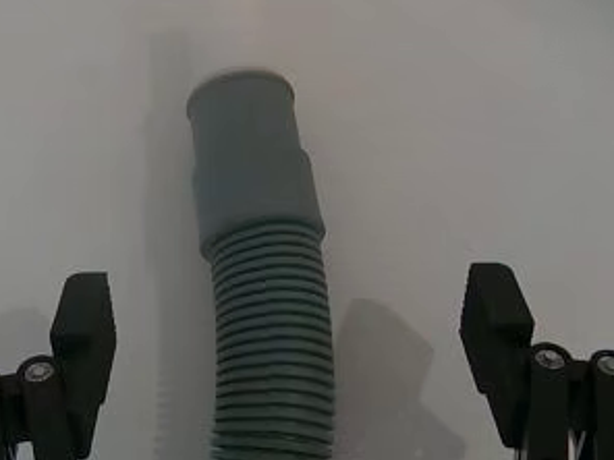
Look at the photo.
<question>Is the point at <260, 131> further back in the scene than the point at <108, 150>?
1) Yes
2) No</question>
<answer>2</answer>
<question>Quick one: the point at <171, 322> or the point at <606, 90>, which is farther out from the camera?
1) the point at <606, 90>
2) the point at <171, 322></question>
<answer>1</answer>
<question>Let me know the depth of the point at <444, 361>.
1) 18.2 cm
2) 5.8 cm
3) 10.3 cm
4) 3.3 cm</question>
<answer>1</answer>
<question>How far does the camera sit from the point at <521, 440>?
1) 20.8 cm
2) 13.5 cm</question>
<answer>2</answer>
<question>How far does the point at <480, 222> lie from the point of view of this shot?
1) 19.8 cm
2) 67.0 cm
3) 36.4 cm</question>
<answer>1</answer>
